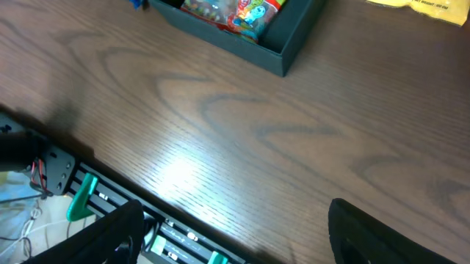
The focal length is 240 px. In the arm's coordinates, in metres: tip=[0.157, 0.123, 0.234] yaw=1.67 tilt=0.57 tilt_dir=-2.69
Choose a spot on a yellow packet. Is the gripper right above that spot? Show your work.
Yellow packet: pixel (451, 14)
Going straight down, the gripper lands at: (271, 173)
Offset right in the image ≈ 0.215 m
Offset up in the image ≈ 0.195 m
Image right, in the arm's axes = (cos(yaw), sin(yaw)) = (cos(1.67), sin(1.67)) = (-0.099, 0.995)
Image up, in the arm's axes = (-sin(yaw), cos(yaw)) = (-0.995, -0.099)
Move = offset right · image right + offset up · image up = 0.215 · (-0.099, 0.995) + 0.195 · (-0.995, -0.099) = (-0.215, 0.195) m
Target = tip + move = (0.157, 0.123) + (-0.215, 0.195) = (-0.058, 0.318) m
Distance to move = √((-0.215)² + 0.195²) = 0.290 m
Lined up (within 0.02 m)? 0.290 ≥ 0.02, so no
